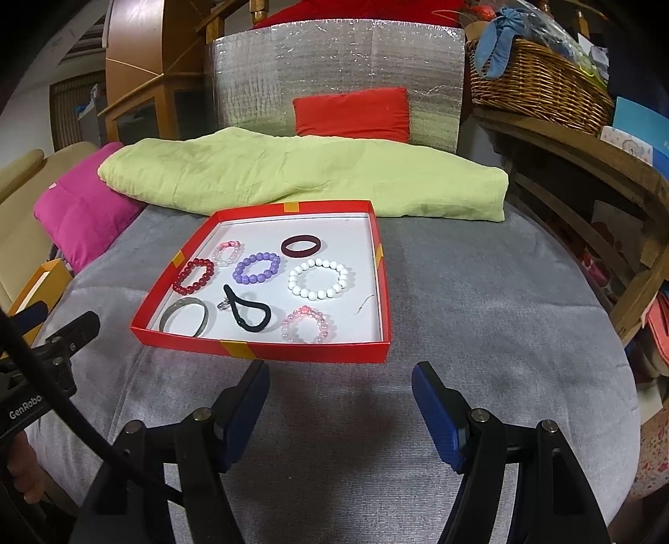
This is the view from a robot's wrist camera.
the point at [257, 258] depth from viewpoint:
0.312 meters.
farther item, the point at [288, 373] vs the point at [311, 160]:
The point at [311, 160].
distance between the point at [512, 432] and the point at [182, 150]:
0.690 meters.
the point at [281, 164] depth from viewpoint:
0.424 meters.
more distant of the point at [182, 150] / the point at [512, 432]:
The point at [182, 150].
